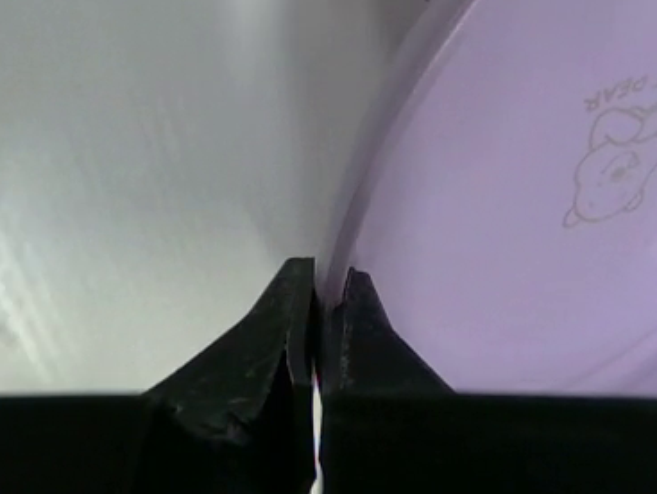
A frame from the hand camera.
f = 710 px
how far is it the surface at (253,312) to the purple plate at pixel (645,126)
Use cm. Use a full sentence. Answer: The purple plate at pixel (645,126) lies at a distance from the surface at (253,312) of about 11.1 centimetres.
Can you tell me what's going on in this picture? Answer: Two black gripper fingers are at the rim of a light purple dish with a bear drawing on it, over a grey surface.
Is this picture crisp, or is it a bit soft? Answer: It is a bit soft and blurry, with low fine detail.
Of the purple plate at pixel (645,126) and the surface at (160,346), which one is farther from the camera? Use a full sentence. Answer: For the surface at (160,346) versus the purple plate at pixel (645,126), the deeper object is the surface at (160,346).
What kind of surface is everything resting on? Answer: A shiny, silvery-grey surface
